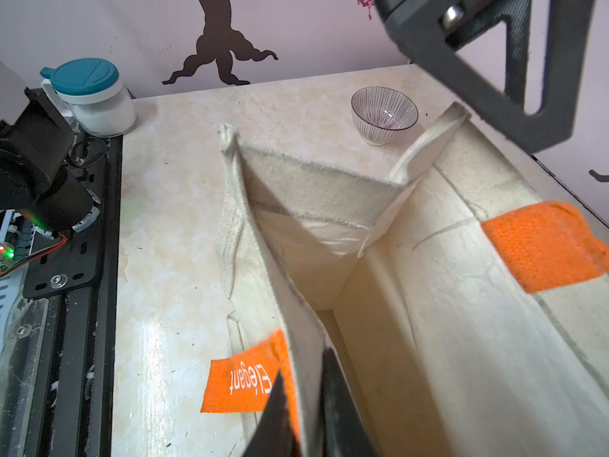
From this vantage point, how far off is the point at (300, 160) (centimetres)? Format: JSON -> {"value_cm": 9.6}
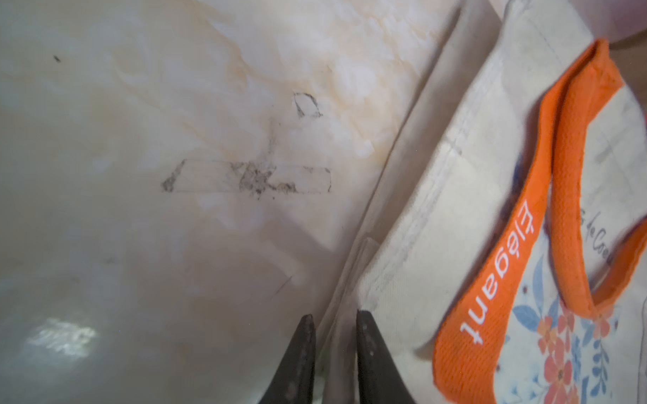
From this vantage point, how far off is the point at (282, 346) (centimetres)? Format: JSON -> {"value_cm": 10.2}
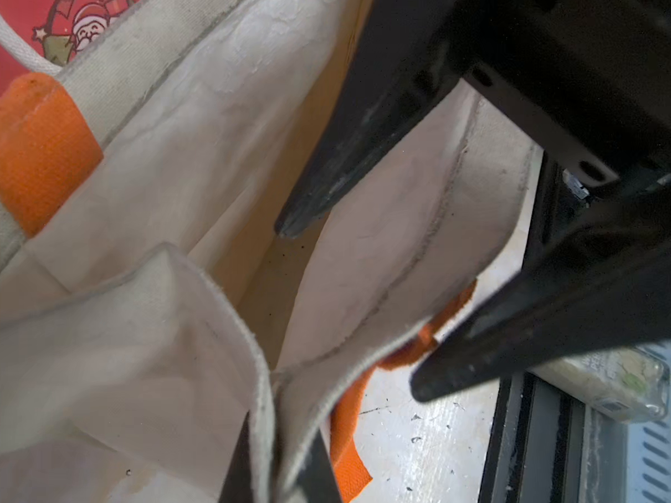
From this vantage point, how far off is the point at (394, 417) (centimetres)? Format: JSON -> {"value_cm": 31.6}
